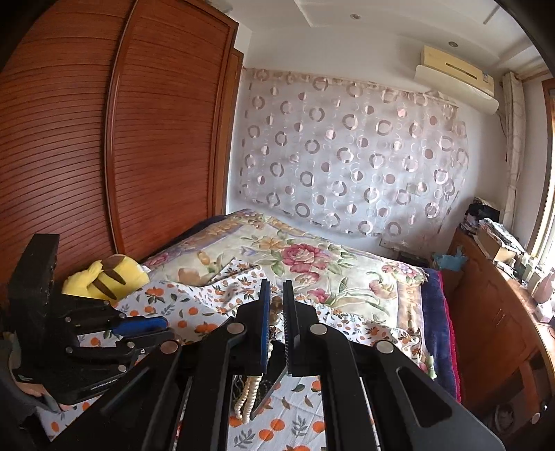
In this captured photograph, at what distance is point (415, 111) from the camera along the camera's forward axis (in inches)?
53.64

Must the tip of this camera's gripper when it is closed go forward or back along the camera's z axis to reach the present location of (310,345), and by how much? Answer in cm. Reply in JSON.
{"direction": "back", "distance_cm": 5.4}

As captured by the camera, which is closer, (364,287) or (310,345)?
(310,345)

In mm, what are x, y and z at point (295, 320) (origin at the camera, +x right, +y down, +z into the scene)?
(8, 36, 85)

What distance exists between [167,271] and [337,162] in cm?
168.0

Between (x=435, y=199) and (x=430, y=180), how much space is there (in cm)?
18.5

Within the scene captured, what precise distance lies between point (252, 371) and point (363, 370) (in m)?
0.041

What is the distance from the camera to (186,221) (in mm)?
1206

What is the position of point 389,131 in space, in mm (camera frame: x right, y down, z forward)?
(1004, -909, 1548)

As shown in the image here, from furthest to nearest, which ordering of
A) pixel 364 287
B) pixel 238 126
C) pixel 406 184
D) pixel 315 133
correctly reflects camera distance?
pixel 238 126
pixel 315 133
pixel 406 184
pixel 364 287

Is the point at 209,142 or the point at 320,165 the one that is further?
the point at 320,165

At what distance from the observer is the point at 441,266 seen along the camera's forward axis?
4.317ft

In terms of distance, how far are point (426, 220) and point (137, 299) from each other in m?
2.148

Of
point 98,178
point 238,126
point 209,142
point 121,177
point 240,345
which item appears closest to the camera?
point 240,345

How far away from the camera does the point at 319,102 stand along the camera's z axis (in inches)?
66.92

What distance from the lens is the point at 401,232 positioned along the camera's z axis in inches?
70.97

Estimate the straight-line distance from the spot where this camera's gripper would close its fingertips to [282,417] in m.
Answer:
0.259

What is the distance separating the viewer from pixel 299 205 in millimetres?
2155

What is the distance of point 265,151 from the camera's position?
6.850 feet

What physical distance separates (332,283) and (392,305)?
0.323 m

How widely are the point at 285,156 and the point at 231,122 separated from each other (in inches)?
27.75

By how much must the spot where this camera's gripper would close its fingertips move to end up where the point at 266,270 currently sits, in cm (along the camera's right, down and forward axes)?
(-4.7, 14.1, 90.0)

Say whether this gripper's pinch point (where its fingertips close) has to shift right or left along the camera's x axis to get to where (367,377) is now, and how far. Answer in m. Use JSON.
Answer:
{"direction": "right", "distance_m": 0.033}

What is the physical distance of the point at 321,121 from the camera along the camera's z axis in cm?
176.6

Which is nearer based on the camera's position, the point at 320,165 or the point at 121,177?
the point at 121,177

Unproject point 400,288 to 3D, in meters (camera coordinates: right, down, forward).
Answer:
(0.663, 0.293, 0.982)

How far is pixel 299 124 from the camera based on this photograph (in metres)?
1.856
